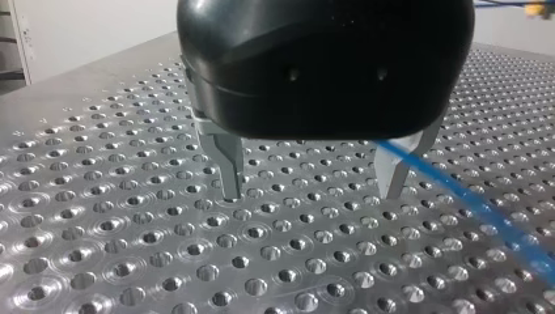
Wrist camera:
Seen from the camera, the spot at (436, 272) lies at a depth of 0.174 metres.
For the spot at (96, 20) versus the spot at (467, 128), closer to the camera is the spot at (467, 128).
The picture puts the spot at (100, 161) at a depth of 0.216 metres.
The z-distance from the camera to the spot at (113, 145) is 0.233 metres.
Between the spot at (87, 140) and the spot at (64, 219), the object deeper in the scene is the spot at (87, 140).
